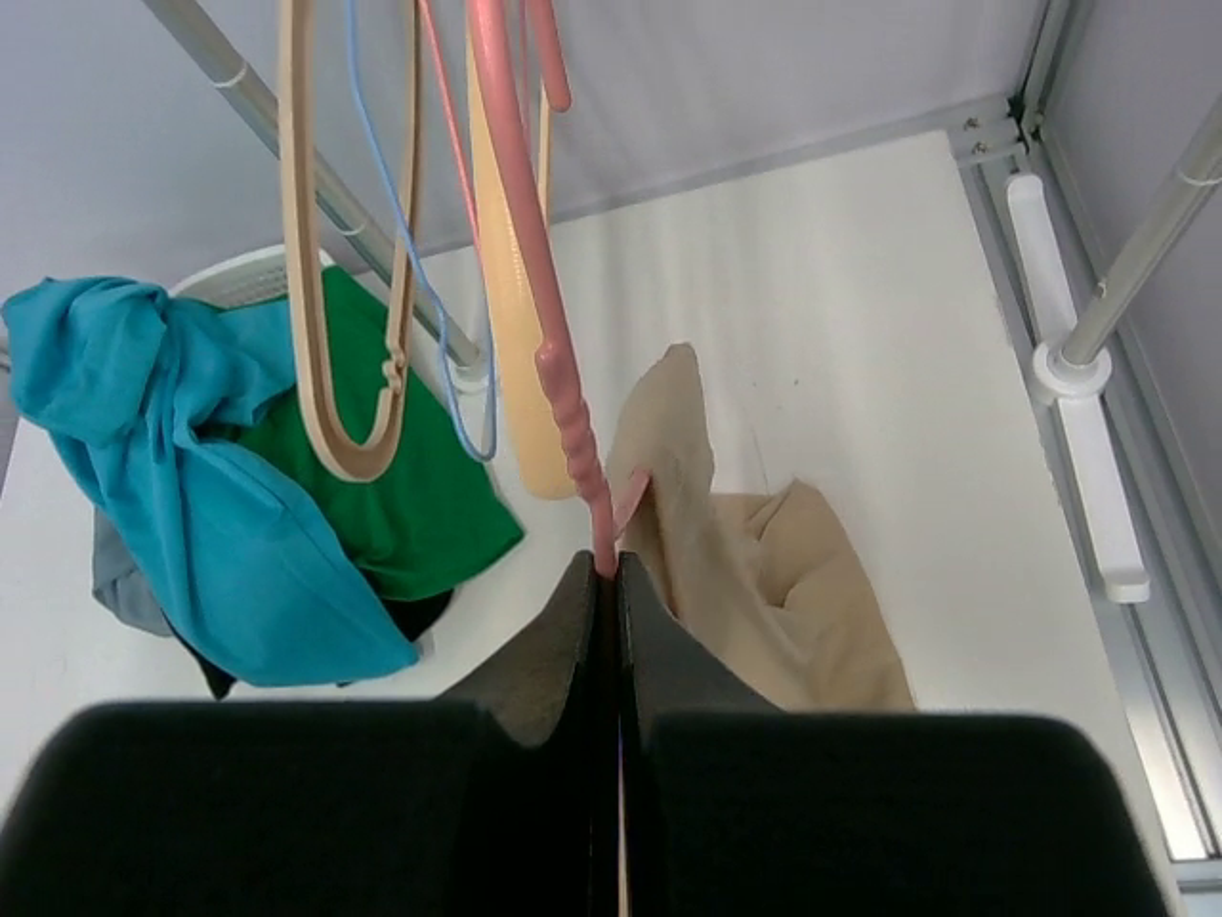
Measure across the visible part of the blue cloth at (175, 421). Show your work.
Physical span ≈ 37.0 cm
Endpoints: (122, 279), (274, 685)
Span in the image = √((274 − 122)² + (685 − 279)²) = 434 px
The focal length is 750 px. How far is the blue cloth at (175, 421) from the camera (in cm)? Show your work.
Distance from the camera = focal length × physical span ÷ span in the image = 750 × 37.0 ÷ 434 = 63.9 cm
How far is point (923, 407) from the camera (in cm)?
61.3
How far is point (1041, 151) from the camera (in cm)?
67.9
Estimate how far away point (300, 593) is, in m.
0.57
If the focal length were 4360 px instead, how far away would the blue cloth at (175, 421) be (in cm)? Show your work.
Distance from the camera = focal length × physical span ÷ span in the image = 4360 × 37.0 ÷ 434 = 371.7 cm
